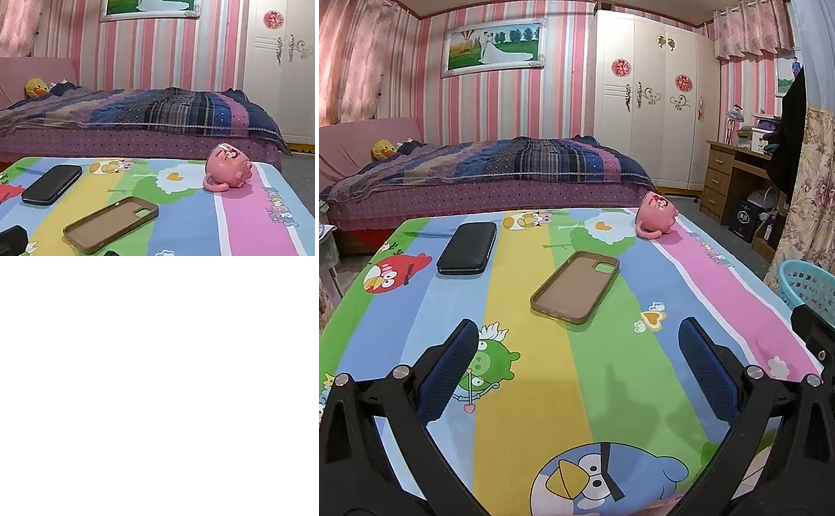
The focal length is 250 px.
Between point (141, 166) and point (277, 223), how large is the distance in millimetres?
328

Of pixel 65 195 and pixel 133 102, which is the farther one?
pixel 133 102

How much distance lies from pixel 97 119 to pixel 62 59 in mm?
2235

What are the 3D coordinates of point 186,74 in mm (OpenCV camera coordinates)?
(339, -684, 3146)

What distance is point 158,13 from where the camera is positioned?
3057 millimetres

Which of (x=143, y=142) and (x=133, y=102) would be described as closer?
(x=143, y=142)

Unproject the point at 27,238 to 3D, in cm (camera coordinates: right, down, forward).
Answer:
(-9.2, 6.6, 14.2)

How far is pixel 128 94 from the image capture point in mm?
2439

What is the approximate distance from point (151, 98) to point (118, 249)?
5.209ft

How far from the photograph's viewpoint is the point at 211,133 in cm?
120.3

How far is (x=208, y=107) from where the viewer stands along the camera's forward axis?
4.273 feet

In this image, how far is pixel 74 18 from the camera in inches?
129.61

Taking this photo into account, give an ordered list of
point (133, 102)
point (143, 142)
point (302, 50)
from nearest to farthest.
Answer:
point (143, 142), point (133, 102), point (302, 50)

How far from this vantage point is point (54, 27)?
2.95 metres

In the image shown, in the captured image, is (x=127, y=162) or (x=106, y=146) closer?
(x=127, y=162)

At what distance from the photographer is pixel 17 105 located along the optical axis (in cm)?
199.1

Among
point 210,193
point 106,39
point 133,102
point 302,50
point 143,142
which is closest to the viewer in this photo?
point 210,193

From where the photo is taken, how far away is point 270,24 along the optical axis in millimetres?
2277

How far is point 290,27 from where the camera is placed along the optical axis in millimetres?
2233

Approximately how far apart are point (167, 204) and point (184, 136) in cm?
83.3

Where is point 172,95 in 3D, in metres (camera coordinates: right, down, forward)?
(0.122, -0.293, 2.246)

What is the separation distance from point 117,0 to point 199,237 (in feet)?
11.34

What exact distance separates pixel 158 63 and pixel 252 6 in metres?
1.36
